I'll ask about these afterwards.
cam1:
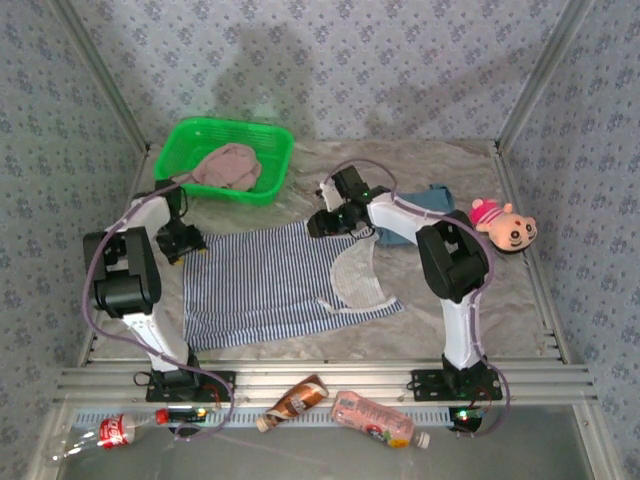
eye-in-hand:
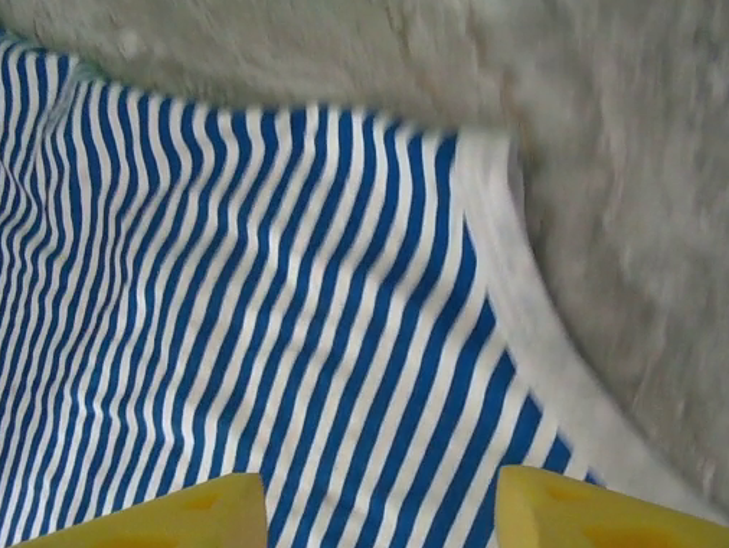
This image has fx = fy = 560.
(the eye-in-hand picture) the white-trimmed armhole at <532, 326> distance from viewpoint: 13 cm
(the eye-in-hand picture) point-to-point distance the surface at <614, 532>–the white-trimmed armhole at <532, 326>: 7 cm
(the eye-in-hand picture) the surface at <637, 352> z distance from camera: 12 cm
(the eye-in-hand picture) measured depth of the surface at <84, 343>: 22 cm
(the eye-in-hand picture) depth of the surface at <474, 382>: 14 cm
